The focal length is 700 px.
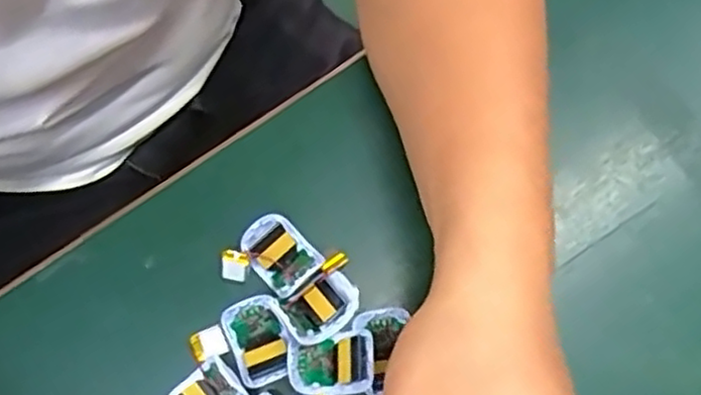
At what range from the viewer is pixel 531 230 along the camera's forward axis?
0.280 metres

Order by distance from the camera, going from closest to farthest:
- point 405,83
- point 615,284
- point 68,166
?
point 405,83 < point 615,284 < point 68,166

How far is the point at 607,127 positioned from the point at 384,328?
0.172 m

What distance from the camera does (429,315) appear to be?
0.265 meters

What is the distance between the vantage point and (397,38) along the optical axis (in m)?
0.348

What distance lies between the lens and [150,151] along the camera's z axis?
0.494m

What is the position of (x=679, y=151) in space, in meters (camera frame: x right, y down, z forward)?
(0.184, -0.026, 0.398)

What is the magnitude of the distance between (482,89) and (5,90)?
23.6 cm

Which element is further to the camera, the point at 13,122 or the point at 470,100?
the point at 13,122

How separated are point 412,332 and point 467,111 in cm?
9.4

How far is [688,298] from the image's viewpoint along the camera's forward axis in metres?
0.375

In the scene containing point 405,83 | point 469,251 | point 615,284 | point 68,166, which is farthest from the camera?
point 68,166

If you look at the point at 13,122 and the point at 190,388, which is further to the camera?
the point at 13,122

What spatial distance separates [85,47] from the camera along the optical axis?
360mm

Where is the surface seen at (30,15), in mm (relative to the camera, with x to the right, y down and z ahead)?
(-145, -83, 316)

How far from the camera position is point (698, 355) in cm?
36.4

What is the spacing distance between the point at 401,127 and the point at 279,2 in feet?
0.755

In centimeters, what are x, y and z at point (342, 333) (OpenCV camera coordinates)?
(-0.4, 6.9, 35.6)

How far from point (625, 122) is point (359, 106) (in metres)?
0.152

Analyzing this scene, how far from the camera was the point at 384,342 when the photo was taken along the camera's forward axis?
0.350m

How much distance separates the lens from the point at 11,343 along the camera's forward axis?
1.183 feet

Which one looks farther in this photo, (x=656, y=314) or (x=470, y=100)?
(x=656, y=314)

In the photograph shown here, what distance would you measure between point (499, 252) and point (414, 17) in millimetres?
128
